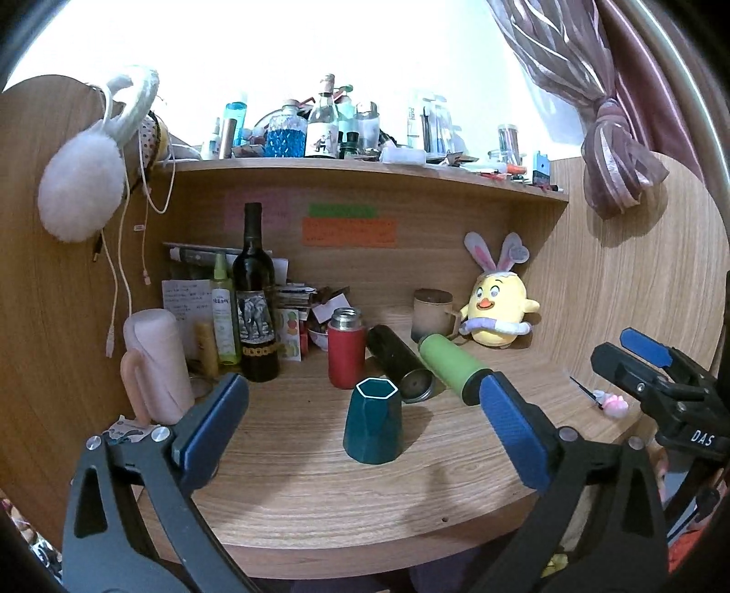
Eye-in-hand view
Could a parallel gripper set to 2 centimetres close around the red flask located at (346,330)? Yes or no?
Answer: No.
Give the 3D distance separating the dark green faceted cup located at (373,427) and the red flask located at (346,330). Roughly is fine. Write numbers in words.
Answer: Seventeen centimetres.
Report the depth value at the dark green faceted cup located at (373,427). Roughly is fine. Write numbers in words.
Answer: Twenty-eight centimetres.
